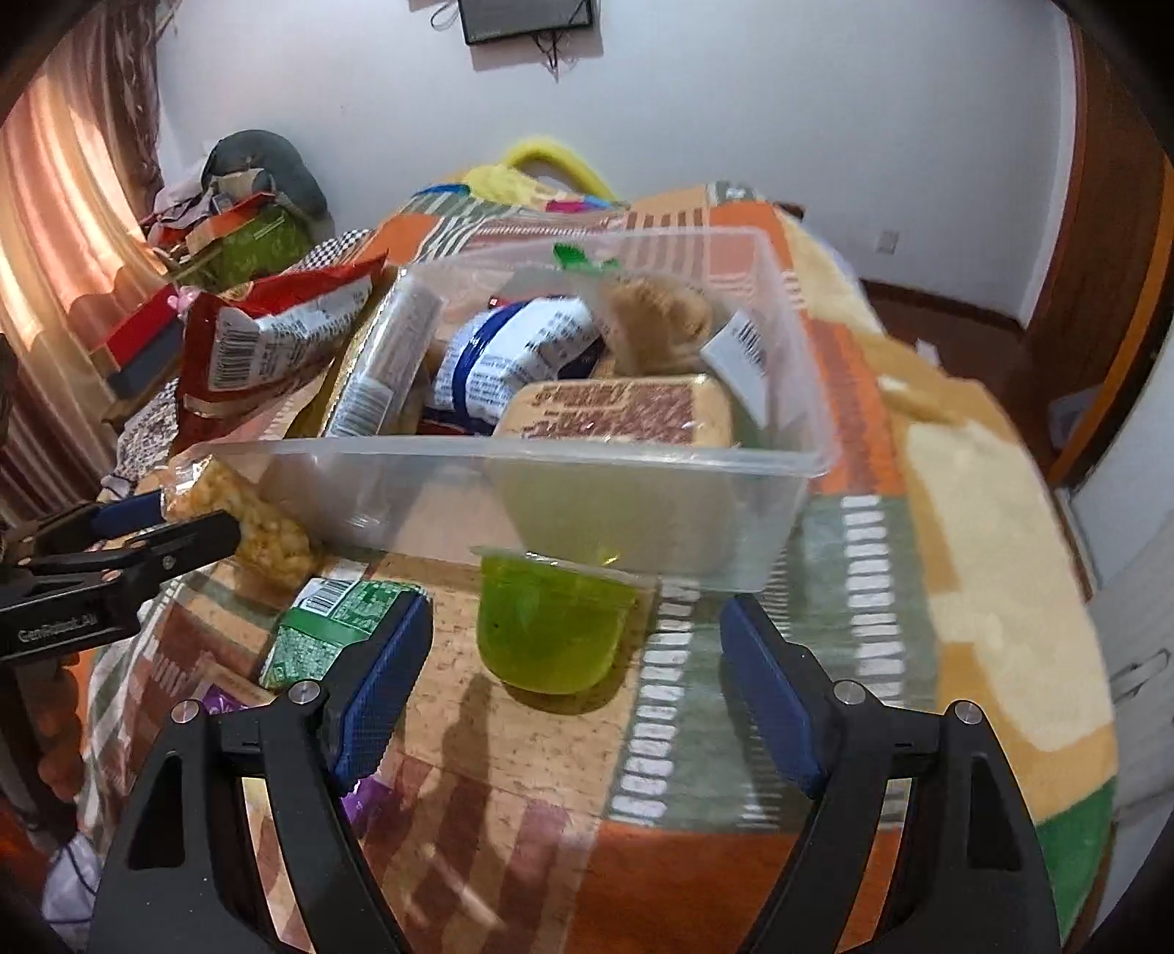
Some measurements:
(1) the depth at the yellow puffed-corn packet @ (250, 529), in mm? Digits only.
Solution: 154
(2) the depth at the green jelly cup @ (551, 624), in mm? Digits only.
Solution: 119
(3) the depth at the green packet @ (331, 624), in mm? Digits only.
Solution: 139
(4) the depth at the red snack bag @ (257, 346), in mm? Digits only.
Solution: 136
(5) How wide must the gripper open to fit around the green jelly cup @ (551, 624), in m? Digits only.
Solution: 0.04
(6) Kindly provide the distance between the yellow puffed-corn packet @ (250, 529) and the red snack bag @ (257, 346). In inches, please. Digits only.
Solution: 3
